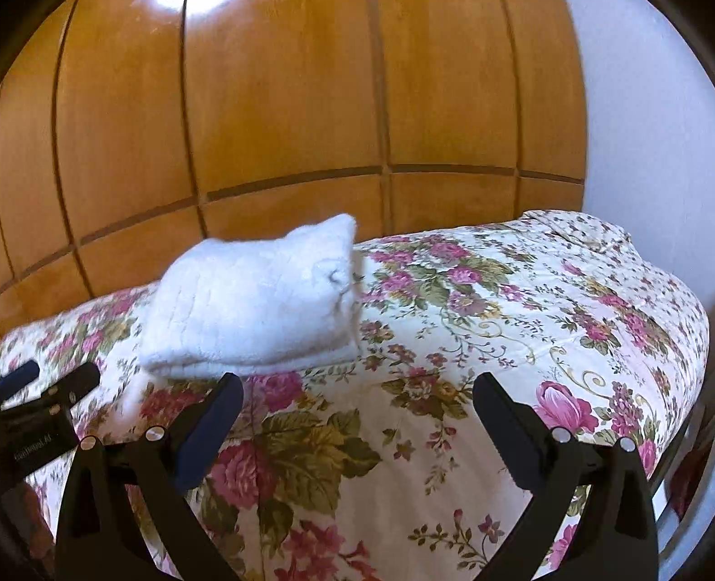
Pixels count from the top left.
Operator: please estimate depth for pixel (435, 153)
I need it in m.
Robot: Close to 0.546 m.
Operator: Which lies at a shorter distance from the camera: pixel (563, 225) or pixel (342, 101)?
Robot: Pixel (342, 101), by the look of it.
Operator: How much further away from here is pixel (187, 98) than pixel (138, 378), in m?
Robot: Something like 0.137 m.
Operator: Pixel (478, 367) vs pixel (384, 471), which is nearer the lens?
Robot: That's pixel (384, 471).
